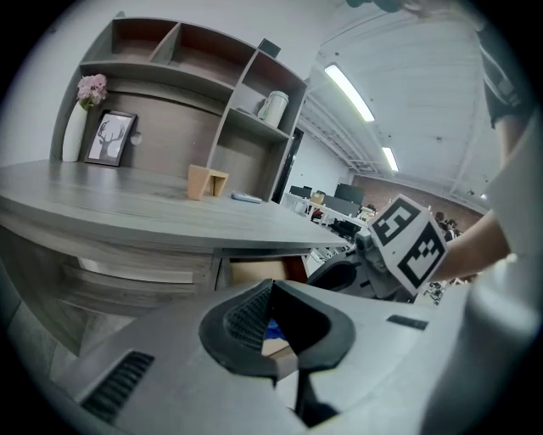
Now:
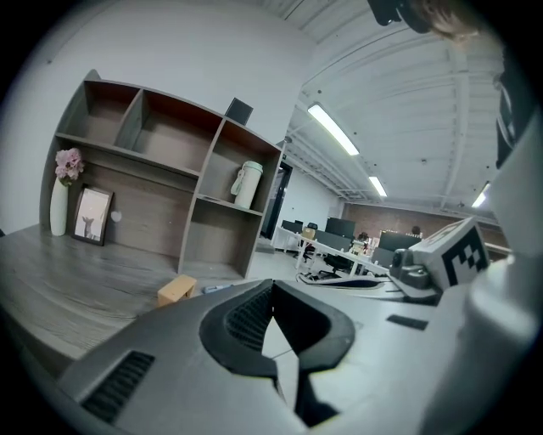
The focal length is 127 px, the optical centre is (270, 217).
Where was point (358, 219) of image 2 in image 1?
[367, 191]
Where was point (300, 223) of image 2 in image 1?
[309, 189]
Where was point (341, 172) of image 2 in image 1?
[354, 141]
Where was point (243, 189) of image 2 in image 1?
[270, 113]
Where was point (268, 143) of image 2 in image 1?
[296, 76]
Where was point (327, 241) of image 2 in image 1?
[336, 206]
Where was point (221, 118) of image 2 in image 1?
[254, 50]
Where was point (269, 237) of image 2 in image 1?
[276, 202]
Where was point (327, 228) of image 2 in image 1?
[336, 193]
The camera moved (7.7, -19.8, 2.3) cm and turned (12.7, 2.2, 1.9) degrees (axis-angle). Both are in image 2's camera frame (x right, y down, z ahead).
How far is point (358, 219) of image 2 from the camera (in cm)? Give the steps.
In image 1: (367, 191)
Lens distortion: too large to triangulate
Depth ≈ 447.7 cm
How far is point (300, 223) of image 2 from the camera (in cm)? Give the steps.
In image 1: (309, 189)
Lens distortion: small
Without the rotation = (309, 189) rotated by (-12.7, -2.2, -1.9) degrees = (302, 217)
Parallax in y = 217 - 223 = -6 px, too small to triangulate
Depth ≈ 325.3 cm
